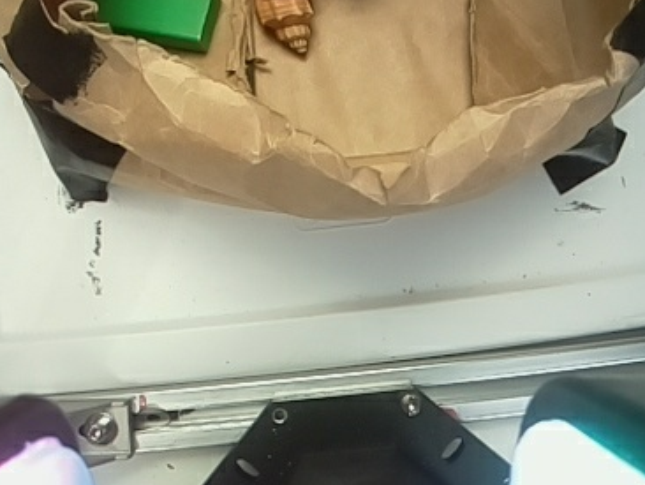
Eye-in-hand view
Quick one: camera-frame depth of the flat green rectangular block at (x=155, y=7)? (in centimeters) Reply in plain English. The depth of the flat green rectangular block at (x=155, y=7) is 26.3 centimeters.
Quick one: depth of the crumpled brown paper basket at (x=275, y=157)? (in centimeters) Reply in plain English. The depth of the crumpled brown paper basket at (x=275, y=157) is 15.6 centimeters.
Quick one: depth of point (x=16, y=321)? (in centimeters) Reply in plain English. The depth of point (x=16, y=321) is 27.5 centimeters.
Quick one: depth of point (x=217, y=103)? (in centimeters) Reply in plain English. The depth of point (x=217, y=103) is 15.8 centimeters.
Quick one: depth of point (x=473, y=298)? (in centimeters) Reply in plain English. The depth of point (x=473, y=298) is 28.1 centimeters.
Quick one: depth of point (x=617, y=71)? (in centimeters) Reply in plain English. The depth of point (x=617, y=71) is 16.2 centimeters.
